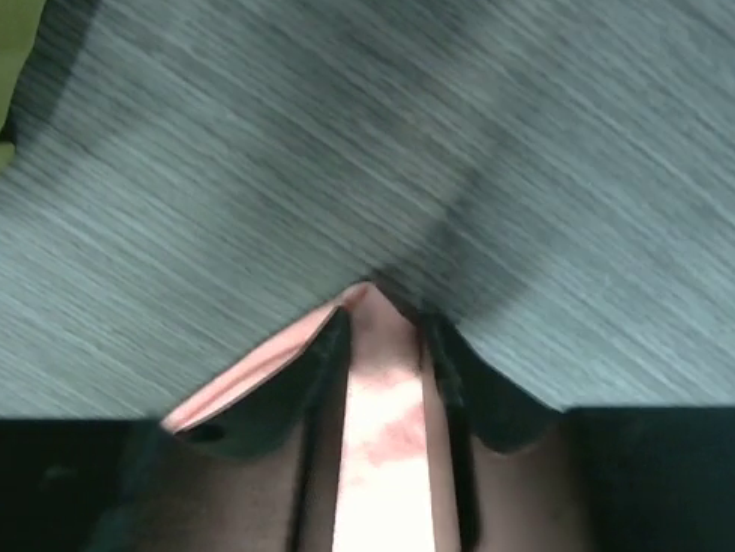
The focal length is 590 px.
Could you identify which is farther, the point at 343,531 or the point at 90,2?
the point at 343,531

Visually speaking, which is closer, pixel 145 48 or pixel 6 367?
pixel 145 48

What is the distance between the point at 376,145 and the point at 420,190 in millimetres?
14

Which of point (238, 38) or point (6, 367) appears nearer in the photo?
point (238, 38)

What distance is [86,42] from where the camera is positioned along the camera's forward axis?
0.441 ft

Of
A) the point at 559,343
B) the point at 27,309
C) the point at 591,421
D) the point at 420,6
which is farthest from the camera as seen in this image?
the point at 27,309

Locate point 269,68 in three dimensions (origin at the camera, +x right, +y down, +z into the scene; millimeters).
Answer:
(-21, -46, 130)

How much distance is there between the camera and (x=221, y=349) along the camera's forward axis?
0.537 feet

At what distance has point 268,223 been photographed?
0.15 metres

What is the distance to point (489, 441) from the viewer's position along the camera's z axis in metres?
0.07

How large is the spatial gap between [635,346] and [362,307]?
6.9 centimetres

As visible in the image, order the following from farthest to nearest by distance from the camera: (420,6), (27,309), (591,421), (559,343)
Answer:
(27,309) → (559,343) → (420,6) → (591,421)

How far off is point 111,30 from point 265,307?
0.07m

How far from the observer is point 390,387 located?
15.8 centimetres

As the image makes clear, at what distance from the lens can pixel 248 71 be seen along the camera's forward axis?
131 mm

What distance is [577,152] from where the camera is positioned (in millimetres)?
127

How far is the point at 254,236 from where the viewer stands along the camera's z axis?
14.8 centimetres

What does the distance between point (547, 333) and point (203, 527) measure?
11.6cm

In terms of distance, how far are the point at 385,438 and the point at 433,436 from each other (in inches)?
1.88

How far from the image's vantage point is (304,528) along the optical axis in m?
0.07

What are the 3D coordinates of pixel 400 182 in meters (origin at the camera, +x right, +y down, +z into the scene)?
(0.008, -0.022, 0.136)

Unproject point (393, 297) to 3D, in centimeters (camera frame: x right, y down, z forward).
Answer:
(0.7, 0.5, 14.9)

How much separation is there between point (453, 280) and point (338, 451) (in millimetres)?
49
